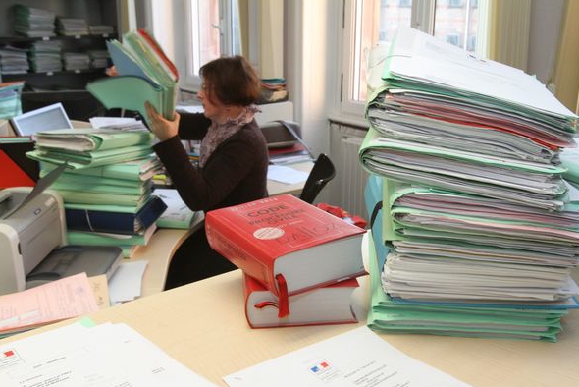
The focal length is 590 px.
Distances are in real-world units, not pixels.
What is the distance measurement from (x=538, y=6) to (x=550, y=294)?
67.6 inches

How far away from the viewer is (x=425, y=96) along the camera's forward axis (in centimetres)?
83

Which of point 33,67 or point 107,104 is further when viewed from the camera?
point 33,67

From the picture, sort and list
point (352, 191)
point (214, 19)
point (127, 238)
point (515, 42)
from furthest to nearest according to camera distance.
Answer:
point (214, 19) → point (352, 191) → point (515, 42) → point (127, 238)

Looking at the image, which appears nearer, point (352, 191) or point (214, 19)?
point (352, 191)

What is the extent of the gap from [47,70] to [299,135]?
113 inches

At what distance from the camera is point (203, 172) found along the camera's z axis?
209 cm

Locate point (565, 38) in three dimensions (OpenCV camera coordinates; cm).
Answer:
(95, -53, 201)

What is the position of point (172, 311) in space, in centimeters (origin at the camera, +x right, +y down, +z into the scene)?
(-19, 19, 95)

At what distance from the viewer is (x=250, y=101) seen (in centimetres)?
225

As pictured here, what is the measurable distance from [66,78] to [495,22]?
4252mm

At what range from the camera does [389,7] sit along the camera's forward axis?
10.5 feet

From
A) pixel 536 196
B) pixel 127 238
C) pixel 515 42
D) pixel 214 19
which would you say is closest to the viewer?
pixel 536 196

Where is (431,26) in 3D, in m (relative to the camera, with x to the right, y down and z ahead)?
(0.71, -0.84, 2.94)

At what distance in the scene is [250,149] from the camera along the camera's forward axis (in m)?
2.13

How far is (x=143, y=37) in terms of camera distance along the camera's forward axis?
5.64 feet

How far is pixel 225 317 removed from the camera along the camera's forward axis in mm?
936

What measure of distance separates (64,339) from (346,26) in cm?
291

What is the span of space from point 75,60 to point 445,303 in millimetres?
5005

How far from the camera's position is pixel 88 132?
1.83 m

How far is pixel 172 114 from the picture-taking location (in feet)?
6.28

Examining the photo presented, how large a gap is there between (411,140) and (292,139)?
2326mm

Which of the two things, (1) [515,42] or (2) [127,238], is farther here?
(1) [515,42]
